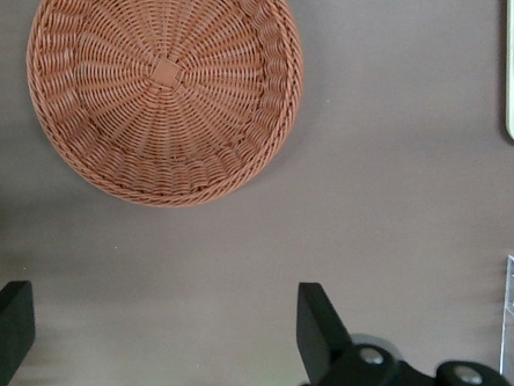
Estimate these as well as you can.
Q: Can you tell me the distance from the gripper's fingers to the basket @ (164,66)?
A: ~37.6 cm
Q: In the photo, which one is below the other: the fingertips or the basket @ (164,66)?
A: the fingertips
